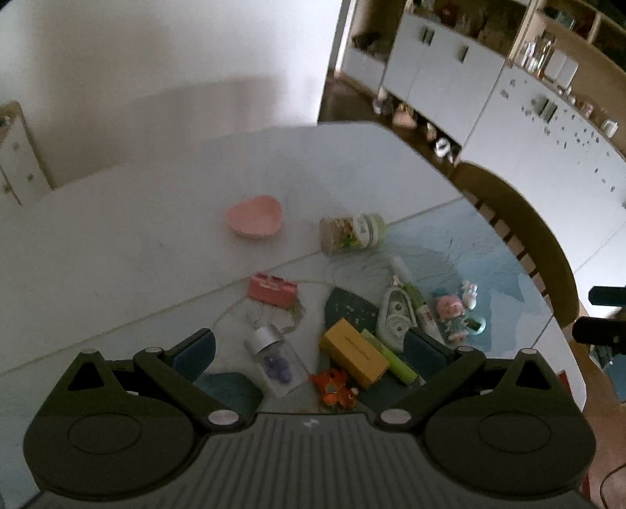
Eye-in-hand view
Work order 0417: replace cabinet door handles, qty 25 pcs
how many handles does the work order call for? 25 pcs
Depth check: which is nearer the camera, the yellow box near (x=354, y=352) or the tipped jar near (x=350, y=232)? The yellow box
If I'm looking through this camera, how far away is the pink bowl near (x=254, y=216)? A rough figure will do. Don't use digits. Three hundred seventy millimetres
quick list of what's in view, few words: bowl, jar, box, bottle, small figurines, table, chair, cabinets, gripper
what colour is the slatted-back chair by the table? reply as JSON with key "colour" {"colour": "brown"}
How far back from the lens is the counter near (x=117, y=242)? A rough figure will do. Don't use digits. Three hundred thirty-five millimetres
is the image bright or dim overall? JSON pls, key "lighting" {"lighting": "dim"}
